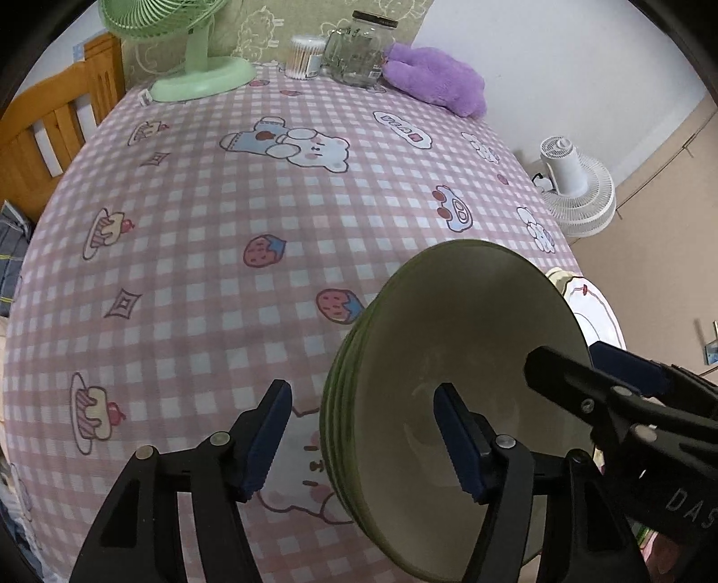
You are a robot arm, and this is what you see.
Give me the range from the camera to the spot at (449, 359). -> ~12.8 centimetres
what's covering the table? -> a pink and white checked tablecloth with cartoon prints
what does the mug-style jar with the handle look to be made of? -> clear glass
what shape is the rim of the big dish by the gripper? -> The rim is round, and it looks oval from this angle.
